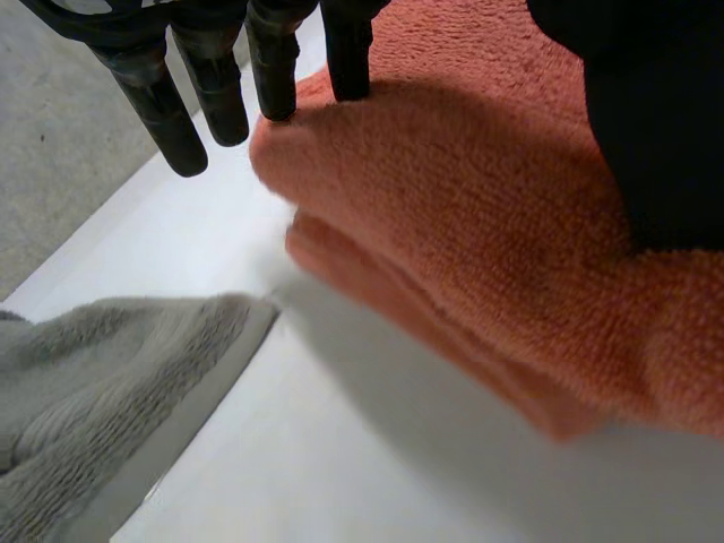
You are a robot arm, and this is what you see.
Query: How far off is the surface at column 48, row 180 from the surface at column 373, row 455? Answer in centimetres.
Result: 60.5
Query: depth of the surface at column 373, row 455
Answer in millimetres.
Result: 146
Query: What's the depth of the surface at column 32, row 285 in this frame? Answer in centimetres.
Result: 54.0
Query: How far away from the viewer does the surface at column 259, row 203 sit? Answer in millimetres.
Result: 294
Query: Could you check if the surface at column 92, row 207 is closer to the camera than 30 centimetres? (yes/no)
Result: no
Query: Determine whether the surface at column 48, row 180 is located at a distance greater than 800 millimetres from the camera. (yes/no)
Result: no
